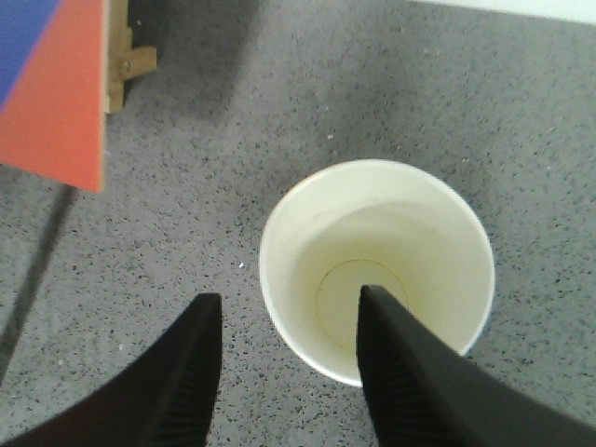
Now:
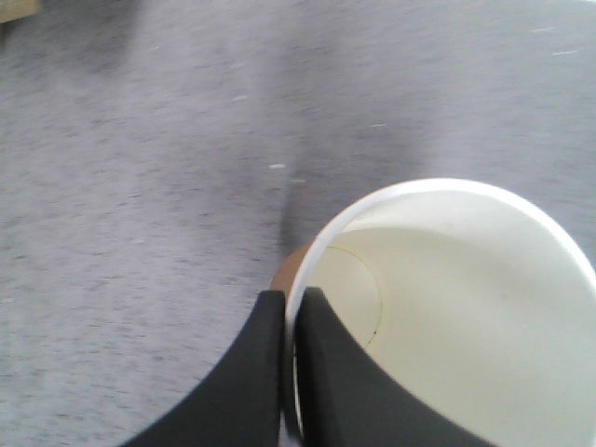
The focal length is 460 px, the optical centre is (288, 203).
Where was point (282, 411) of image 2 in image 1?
on the gripper
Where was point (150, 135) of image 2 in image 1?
[250, 170]
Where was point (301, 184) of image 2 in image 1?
hidden
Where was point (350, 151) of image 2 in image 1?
hidden
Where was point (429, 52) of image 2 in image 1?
[508, 92]
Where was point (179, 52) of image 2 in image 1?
[275, 98]
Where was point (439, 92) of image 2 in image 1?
[518, 129]
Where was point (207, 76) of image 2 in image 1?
[299, 119]
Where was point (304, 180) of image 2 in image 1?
hidden
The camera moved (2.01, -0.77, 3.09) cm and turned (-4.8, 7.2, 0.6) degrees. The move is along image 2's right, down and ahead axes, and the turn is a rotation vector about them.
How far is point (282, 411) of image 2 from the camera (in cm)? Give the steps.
Match in image 1: it moves with the camera, so can't triangulate
Estimated depth ≈ 9.9 cm
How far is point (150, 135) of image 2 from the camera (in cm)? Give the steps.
Match in image 1: (250, 170)
Lens distortion: small
With the camera's turn undone = (250, 170) rotated by (4.8, -7.2, -0.6) degrees = (190, 131)
Parallax in x = 190 - 150 = 40 px
Pixels from centre = 190 - 288 = -98 px
Depth = (focal length × move right - pixels from centre × move ahead) / parallax = (460 × 2.01 - (-98) × 3.09) / 40 = (924.6 - (-302.82)) / 40 = 1227.42 / 40 = 30.7 cm
